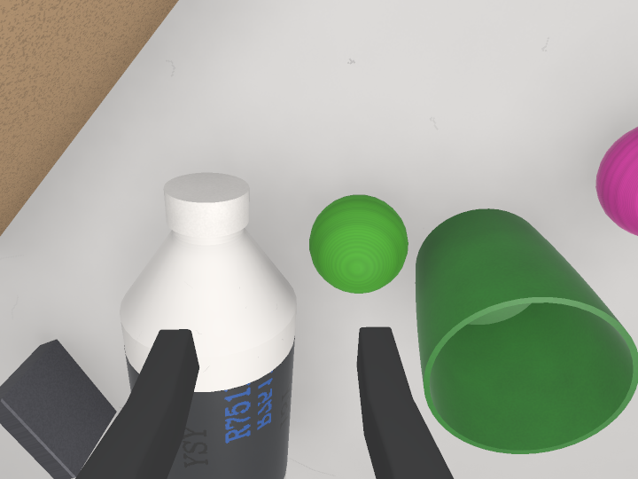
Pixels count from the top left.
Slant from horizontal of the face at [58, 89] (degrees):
90°
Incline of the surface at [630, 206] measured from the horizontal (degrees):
52°
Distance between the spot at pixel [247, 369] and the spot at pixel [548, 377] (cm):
11.4 cm
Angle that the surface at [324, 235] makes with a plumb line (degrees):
37°
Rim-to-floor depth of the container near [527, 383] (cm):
6.6 cm
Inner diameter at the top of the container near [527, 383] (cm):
6.0 cm
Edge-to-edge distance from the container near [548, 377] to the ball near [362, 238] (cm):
0.8 cm
